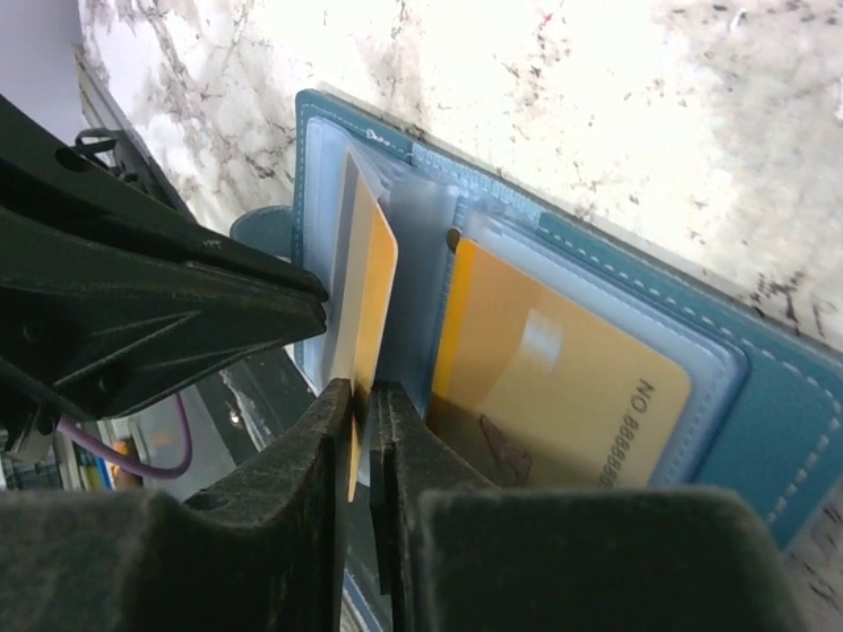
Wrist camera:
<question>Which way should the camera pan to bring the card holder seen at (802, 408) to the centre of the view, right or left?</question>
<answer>Right</answer>
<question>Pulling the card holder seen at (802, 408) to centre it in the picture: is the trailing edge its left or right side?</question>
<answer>Right</answer>
